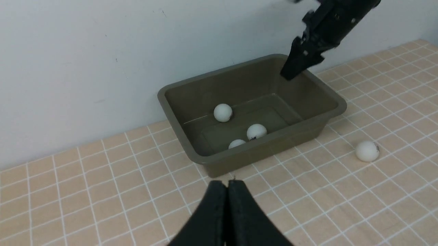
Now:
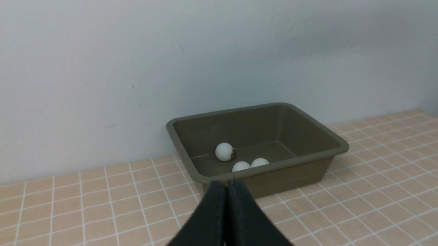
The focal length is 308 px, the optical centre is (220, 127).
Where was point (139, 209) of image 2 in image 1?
[143, 183]
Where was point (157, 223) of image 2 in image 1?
[161, 197]
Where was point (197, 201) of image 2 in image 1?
[197, 170]
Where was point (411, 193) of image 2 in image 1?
[407, 143]
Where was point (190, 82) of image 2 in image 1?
[177, 46]
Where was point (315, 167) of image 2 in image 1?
[312, 128]
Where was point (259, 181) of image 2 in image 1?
[257, 149]
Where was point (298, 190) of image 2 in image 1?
[295, 148]
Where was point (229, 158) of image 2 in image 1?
[228, 119]
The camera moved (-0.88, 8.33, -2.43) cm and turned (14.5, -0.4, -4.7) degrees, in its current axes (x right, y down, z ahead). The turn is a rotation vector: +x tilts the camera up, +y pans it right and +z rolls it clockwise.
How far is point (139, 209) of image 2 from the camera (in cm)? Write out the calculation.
In image 1: (143, 183)
Lens distortion: small
With the camera's turn undone = (143, 183) rotated by (-14.5, 0.4, 4.7) degrees = (131, 262)
Parallax in y = 262 - 209 = 53 px
Pixels from centre = 262 - 127 = 135 px
Depth = (focal length × move down - pixels from centre × move ahead) / parallax = (308 × 8.33 - 135 × (-2.43)) / 53 = (2565.64 - (-328.05)) / 53 = 2893.69 / 53 = 54.6 cm
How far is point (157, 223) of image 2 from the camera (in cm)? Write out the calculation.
In image 1: (161, 197)
Lens distortion: small
With the camera's turn undone = (161, 197) rotated by (-14.5, 0.4, 4.7) degrees = (148, 280)
Parallax in y = 280 - 223 = 57 px
Pixels from centre = 280 - 127 = 153 px
Depth = (focal length × move down - pixels from centre × move ahead) / parallax = (308 × 8.33 - 153 × (-2.43)) / 57 = (2565.64 - (-371.79)) / 57 = 2937.43 / 57 = 51.5 cm
